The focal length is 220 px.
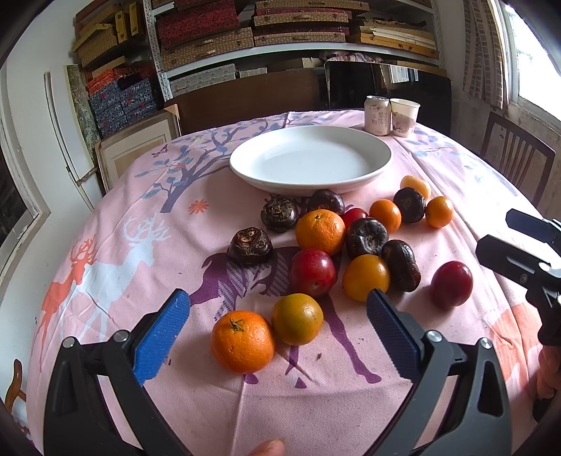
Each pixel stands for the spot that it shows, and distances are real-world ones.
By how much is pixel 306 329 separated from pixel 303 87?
125.8 centimetres

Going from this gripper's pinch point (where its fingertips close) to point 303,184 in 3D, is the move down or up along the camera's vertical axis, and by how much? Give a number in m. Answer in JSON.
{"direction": "up", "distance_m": 0.086}

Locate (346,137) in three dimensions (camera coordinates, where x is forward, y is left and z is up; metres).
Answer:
(0.382, -0.135, 0.184)

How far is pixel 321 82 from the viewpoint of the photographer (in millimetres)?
998

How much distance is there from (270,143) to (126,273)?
1.103 feet

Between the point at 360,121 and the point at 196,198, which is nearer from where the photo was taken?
the point at 196,198

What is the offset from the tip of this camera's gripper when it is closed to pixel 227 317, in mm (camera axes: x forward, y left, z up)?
(4, 33, -23)

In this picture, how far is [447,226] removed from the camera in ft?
0.664

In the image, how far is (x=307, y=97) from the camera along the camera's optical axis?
1057 mm

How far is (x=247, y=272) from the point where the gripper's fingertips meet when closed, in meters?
0.078

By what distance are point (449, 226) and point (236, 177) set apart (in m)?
0.320

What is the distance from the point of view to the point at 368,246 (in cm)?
17.7

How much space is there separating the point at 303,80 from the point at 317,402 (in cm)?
131.3

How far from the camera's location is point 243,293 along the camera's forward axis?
0.608 ft

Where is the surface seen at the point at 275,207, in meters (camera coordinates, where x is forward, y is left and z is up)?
(0.234, 0.003, 0.026)

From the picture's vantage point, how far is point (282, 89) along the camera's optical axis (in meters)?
1.027

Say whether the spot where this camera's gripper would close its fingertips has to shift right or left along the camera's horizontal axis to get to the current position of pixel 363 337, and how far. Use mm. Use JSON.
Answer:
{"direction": "right", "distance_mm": 65}

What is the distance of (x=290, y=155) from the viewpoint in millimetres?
372

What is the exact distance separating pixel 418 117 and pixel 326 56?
2.336 feet

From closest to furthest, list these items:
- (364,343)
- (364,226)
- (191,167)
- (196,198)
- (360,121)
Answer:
(364,343), (364,226), (196,198), (191,167), (360,121)

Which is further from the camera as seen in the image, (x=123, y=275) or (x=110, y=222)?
(x=110, y=222)

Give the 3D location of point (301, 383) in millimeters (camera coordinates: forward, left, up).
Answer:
(121, -16, -105)

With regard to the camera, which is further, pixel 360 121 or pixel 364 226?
pixel 360 121

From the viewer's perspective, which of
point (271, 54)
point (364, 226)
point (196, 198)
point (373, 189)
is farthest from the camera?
point (271, 54)

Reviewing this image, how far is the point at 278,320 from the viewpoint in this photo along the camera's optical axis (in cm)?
13.6

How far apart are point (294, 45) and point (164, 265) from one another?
129.5 cm

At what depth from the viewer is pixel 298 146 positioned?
39.8cm
